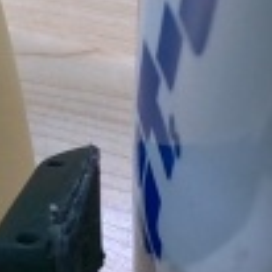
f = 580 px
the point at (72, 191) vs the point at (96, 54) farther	point at (96, 54)
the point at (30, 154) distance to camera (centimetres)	13.5
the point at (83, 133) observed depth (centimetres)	19.5
